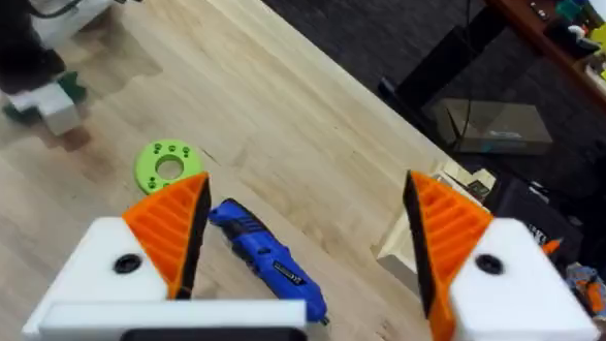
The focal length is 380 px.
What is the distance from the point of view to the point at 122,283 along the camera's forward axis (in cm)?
11.0

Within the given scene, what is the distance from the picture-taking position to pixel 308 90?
0.679 metres

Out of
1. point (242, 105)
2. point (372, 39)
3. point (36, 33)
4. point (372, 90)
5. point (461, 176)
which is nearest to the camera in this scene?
point (36, 33)

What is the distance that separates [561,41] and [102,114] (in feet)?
4.352

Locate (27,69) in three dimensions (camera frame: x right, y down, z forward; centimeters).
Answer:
(-29.2, -10.7, 39.5)

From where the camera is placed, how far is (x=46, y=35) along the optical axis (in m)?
0.419

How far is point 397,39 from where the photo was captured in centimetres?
215.0

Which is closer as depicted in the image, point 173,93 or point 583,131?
point 173,93

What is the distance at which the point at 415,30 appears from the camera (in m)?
2.236

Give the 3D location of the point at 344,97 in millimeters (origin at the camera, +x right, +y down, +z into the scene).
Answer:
(77, -136, 701)

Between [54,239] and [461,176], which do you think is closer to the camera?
[54,239]

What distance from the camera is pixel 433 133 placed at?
185.5cm

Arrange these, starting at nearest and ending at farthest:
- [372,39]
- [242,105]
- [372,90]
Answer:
[242,105] < [372,90] < [372,39]

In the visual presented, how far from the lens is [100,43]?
0.581 m

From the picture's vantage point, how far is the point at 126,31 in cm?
60.4

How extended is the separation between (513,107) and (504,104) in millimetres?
61

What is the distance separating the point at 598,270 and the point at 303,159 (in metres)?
1.895

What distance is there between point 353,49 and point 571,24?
101.4 cm

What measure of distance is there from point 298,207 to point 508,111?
1.862 m

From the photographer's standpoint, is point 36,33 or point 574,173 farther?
point 574,173

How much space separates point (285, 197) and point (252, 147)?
0.097 meters

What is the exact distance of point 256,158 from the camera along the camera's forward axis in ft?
1.946

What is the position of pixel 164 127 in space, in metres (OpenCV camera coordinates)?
(-0.207, -0.064, 0.563)
